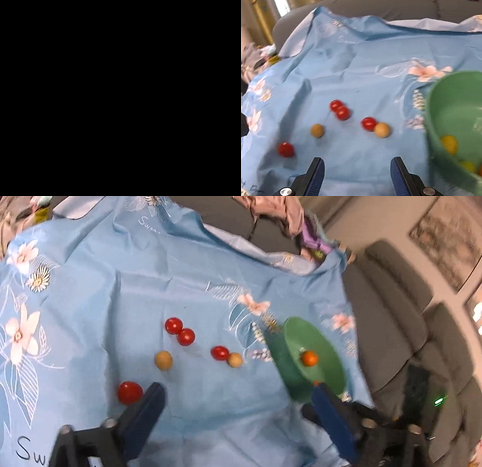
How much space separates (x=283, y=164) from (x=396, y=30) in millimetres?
573

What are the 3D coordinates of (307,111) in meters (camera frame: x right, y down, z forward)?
(-0.127, 0.030, 0.368)

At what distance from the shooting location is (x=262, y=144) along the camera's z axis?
1.023ft

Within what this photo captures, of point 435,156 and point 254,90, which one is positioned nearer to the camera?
point 435,156

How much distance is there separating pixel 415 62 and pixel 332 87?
0.212 meters

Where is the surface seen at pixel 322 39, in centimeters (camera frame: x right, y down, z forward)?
(-15.3, -23.8, 61.4)

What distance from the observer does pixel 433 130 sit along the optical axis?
166 mm

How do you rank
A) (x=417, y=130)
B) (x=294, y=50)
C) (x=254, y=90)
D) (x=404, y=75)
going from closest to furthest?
(x=417, y=130), (x=404, y=75), (x=254, y=90), (x=294, y=50)

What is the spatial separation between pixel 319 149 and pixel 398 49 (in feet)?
1.273

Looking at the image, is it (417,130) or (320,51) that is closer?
(417,130)

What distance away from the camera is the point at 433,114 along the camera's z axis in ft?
0.746

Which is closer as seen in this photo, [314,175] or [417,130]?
[314,175]

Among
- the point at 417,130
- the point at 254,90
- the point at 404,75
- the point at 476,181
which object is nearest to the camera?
the point at 476,181

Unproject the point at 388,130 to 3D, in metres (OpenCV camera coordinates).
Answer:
(0.045, 0.052, 0.260)

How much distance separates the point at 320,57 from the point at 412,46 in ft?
1.052

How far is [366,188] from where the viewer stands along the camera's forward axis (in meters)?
0.179

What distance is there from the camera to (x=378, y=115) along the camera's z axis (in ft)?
1.016

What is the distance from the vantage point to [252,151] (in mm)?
301

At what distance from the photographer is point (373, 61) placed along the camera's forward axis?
45.2cm

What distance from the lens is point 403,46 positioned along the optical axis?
0.511 meters

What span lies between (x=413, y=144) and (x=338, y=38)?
1.781 feet

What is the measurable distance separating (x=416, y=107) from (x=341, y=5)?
549mm

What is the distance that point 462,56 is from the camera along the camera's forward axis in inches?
14.76
